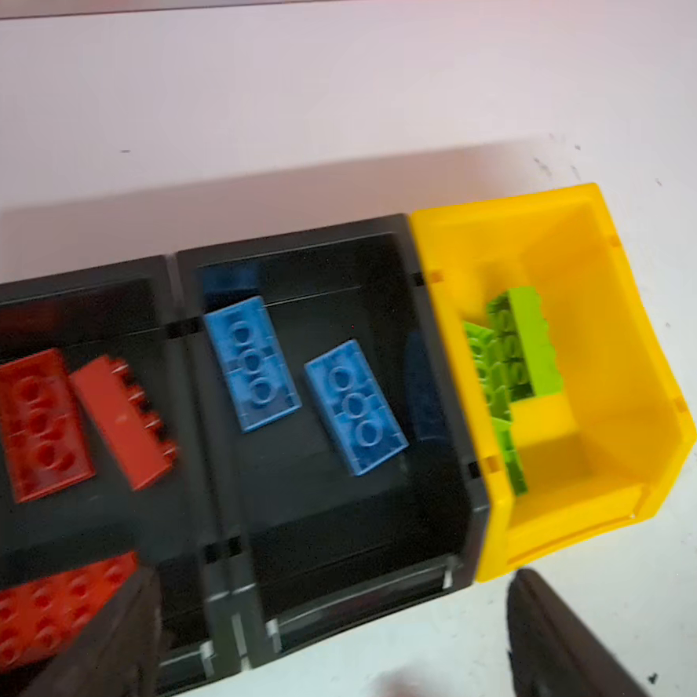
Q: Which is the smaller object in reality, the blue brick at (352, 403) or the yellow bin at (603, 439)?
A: blue brick
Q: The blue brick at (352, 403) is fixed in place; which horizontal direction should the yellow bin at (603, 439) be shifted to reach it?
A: left
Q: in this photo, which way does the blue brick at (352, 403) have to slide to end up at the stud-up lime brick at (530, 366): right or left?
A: right
